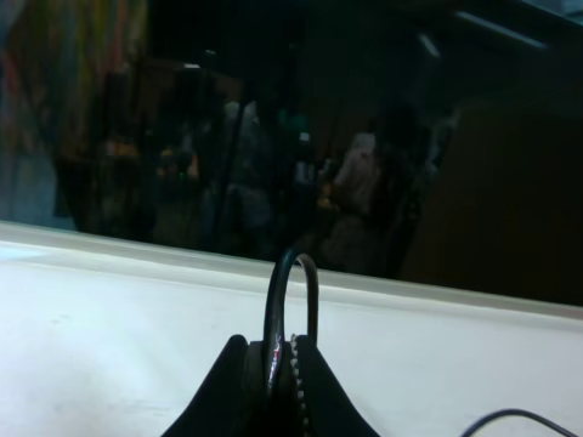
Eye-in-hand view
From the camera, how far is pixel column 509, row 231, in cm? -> 84.4 cm
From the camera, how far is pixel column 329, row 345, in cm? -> 60.0 cm
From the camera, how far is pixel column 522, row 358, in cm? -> 71.6 cm
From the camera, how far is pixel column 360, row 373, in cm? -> 63.5 cm
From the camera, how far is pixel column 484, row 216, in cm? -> 81.7 cm
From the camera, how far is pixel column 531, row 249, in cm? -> 87.3 cm
